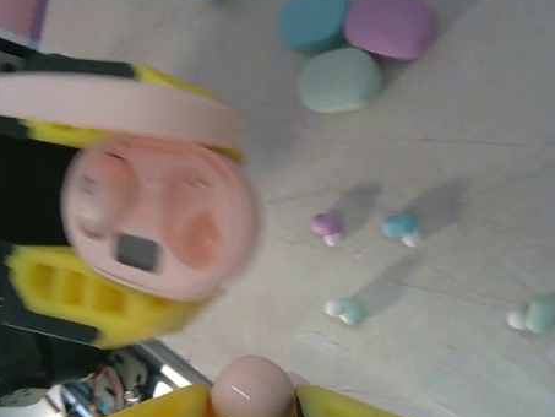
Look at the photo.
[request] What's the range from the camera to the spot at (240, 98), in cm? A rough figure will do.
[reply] 43 centimeters
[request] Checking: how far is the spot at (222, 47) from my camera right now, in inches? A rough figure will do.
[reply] 17 inches
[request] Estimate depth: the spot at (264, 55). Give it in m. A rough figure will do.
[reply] 0.41 meters
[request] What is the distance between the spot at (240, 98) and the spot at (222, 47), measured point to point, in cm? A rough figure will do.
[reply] 6 centimeters
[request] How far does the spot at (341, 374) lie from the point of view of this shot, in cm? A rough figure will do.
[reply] 36 centimeters
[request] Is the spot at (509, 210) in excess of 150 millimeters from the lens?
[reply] yes
